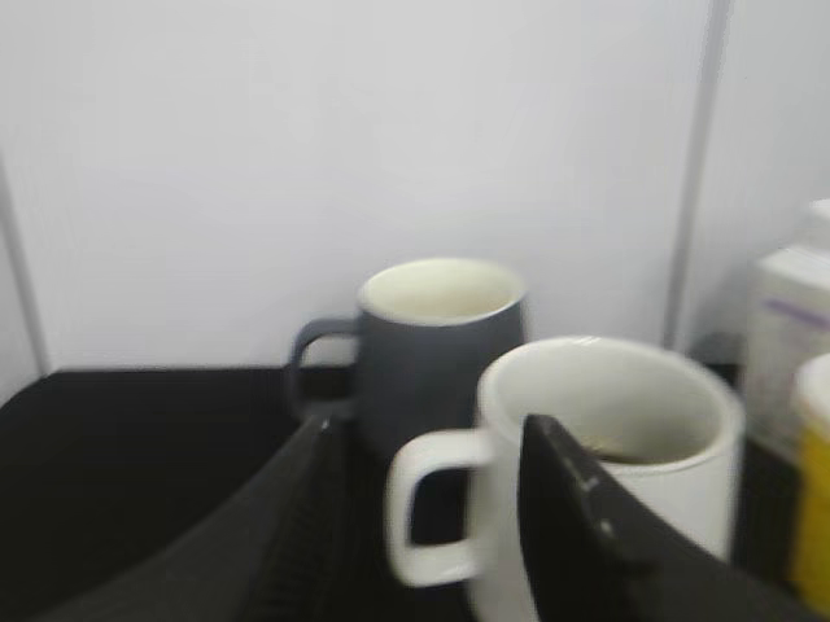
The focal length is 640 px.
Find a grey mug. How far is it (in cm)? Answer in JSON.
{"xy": [464, 324], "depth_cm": 27.6}
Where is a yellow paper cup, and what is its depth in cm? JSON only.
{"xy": [811, 560], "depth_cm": 23.1}
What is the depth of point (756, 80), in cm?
34.0
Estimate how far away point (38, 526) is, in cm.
28.1
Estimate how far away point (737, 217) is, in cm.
36.8
